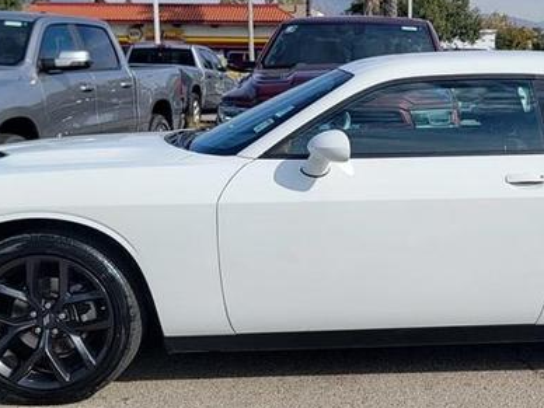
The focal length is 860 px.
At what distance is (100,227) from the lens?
12.3 ft

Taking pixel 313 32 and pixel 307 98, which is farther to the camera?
pixel 313 32

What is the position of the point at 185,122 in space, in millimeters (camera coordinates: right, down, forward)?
(-1304, -1273, 13708)

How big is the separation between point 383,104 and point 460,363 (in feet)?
4.35

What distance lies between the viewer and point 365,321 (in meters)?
3.69

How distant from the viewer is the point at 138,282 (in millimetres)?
3804

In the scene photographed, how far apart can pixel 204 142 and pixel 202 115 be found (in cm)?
1312

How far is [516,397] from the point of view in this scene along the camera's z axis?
3.67 metres

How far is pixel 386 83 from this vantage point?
3782 millimetres

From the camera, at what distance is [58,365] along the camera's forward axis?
3828 mm

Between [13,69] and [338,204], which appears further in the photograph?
[13,69]

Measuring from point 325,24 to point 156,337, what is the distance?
5.95 metres

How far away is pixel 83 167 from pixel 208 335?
2.97 feet

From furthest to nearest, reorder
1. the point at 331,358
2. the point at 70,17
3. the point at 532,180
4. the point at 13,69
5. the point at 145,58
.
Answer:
the point at 145,58 > the point at 70,17 > the point at 13,69 > the point at 331,358 > the point at 532,180

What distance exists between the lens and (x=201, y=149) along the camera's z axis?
4014 millimetres

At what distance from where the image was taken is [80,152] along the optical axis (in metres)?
4.23

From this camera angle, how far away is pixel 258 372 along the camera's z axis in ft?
13.5

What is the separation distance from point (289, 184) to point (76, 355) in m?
1.18

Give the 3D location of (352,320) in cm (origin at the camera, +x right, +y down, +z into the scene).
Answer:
(35, 50, 369)

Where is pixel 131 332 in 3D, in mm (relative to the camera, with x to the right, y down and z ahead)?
(-578, 541, 3763)

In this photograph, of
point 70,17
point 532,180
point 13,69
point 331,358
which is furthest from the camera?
point 70,17

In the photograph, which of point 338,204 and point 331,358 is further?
point 331,358

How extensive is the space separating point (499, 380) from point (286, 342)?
1.00 m
